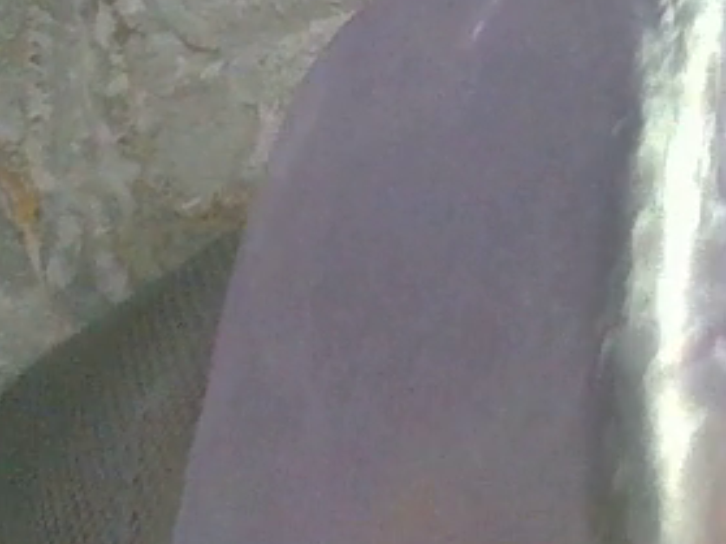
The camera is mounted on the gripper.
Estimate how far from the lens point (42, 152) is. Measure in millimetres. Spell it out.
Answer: Three hundred fifty-six millimetres.
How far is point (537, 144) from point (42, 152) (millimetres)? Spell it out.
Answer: Two hundred eighty-one millimetres.
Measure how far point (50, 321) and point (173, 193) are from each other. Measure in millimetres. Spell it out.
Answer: Sixty-nine millimetres.
